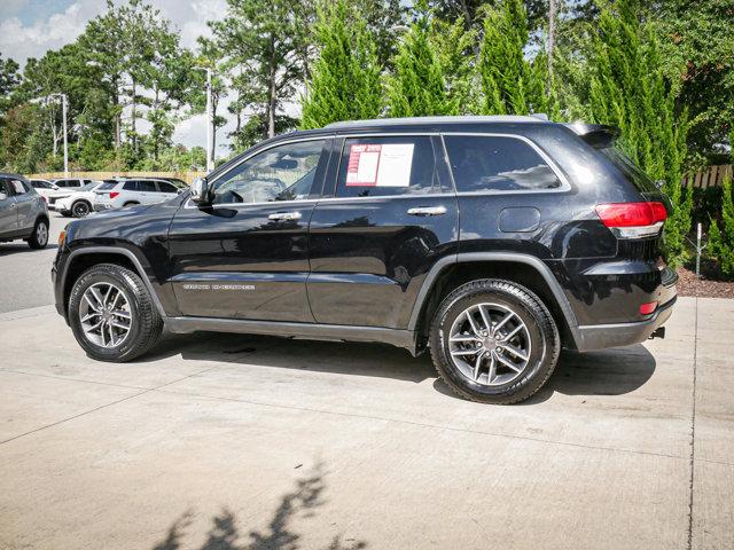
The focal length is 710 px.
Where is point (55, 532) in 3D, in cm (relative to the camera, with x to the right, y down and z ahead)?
(-136, 113, 312)

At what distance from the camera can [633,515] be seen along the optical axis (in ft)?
10.5

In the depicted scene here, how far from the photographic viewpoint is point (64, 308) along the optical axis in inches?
246

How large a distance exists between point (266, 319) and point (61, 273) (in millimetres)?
2059

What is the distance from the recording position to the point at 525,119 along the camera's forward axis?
4.95m

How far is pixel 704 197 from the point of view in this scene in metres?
14.5

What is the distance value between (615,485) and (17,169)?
286 feet

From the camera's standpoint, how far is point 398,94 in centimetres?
1212

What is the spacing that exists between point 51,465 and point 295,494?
1.40m

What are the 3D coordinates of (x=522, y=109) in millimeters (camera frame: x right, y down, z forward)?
(2405, -2564, 11016)

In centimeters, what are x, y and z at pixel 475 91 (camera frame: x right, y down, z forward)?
(238, -405, 1565)

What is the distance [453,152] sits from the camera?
5020 mm

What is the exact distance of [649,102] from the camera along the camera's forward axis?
10328 mm

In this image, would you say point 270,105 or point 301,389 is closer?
point 301,389

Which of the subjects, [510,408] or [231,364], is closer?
[510,408]

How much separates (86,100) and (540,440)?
72188 millimetres

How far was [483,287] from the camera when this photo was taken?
15.6 ft

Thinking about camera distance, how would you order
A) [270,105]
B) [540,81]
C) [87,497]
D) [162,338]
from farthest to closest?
1. [270,105]
2. [540,81]
3. [162,338]
4. [87,497]

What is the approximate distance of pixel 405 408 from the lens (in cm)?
480

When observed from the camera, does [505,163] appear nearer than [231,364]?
Yes

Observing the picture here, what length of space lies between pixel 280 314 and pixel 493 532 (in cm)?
276

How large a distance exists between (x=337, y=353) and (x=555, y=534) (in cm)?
355

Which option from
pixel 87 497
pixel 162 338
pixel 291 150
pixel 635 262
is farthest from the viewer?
pixel 162 338
